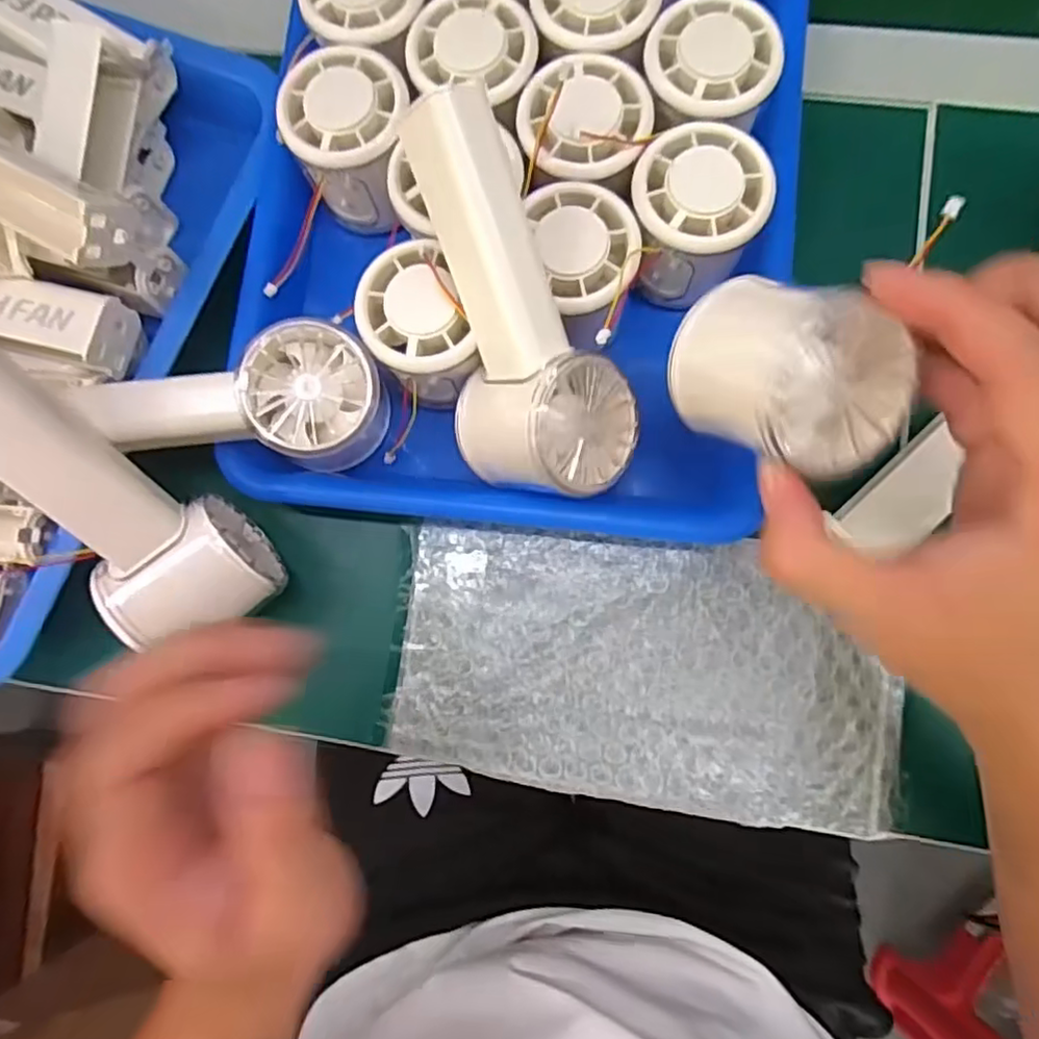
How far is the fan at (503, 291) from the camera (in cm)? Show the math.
Edges: (411, 107), (598, 493)
True size ≈ 16.4 cm
Apparent size = √((598 − 411)² + (493 − 107)²) = 429 px
Focal length ≈ 670 px
Depth = focal length × true size ÷ apparent size = 670 × 16.4 ÷ 429 = 25.6 cm
